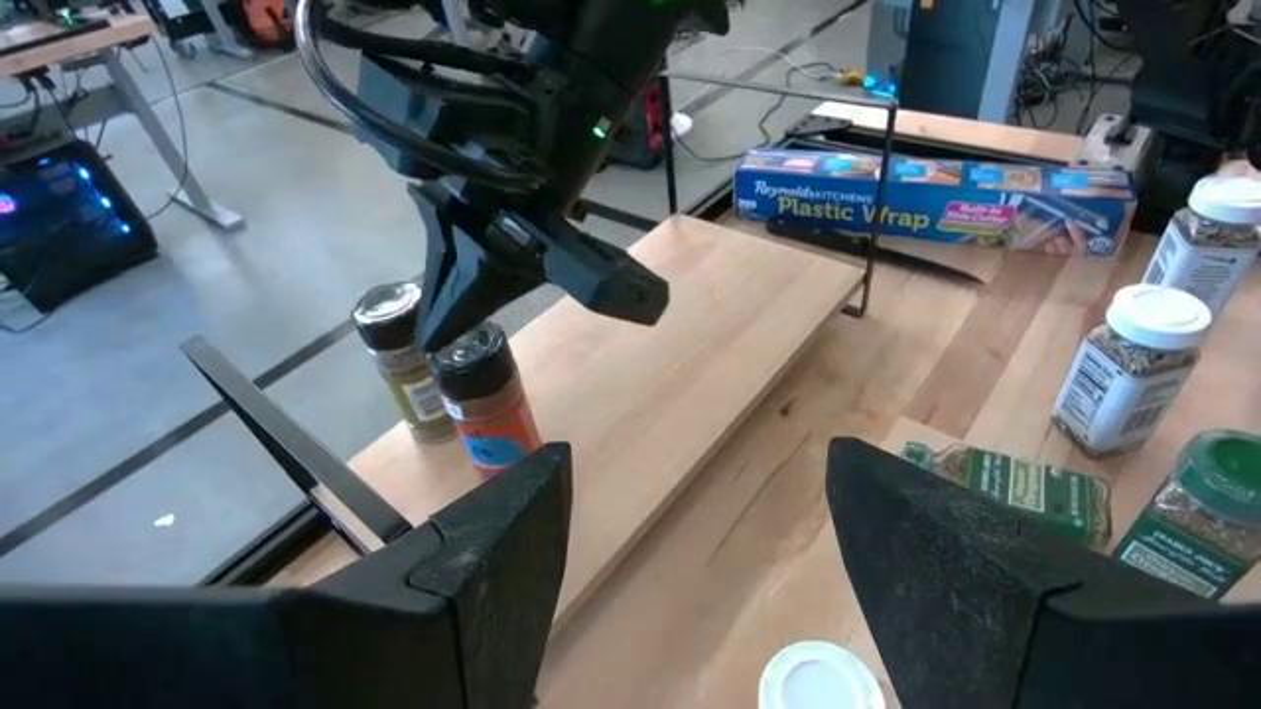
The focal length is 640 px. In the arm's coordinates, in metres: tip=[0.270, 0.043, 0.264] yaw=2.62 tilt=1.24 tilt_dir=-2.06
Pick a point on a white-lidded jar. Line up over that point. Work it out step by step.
White-lidded jar: at (1135, 357)
Where the gripper would land: below the image
Error right in the image ≈ 0.259 m
Error up in the image ≈ 0.208 m
Image right, in the arm's axes = (cos(yaw), sin(yaw)) = (cos(2.62), sin(2.62)) = (-0.867, 0.498)
Image up, in the arm's axes = (-sin(yaw), cos(yaw)) = (-0.498, -0.867)
Move = error right · image right + error up · image up = 0.259 · (-0.867, 0.498) + 0.208 · (-0.498, -0.867) = (-0.328, -0.051) m
Goal = tip + move = (0.270, 0.043) + (-0.328, -0.051) = (-0.058, -0.008) m
Length of the move = √((-0.328)² + (-0.051)²) = 0.332 m
Already lined up (within 0.02 m)? 0.332 ≥ 0.02, so no
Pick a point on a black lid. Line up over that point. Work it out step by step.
Black lid: at (387, 312)
Where the gripper would land: below the image
Error right in the image ≈ -0.169 m
Error up in the image ≈ 0.234 m
Image right, in the arm's axes = (cos(yaw), sin(yaw)) = (cos(2.62), sin(2.62)) = (-0.867, 0.498)
Image up, in the arm's axes = (-sin(yaw), cos(yaw)) = (-0.498, -0.867)
Move = error right · image right + error up · image up = -0.169 · (-0.867, 0.498) + 0.234 · (-0.498, -0.867) = (0.030, -0.287) m
Goal = tip + move = (0.270, 0.043) + (0.030, -0.287) = (0.300, -0.244) m
Length of the move = √(0.030² + (-0.287)²) = 0.289 m
Already lined up (within 0.02 m)? 0.289 ≥ 0.02, so no
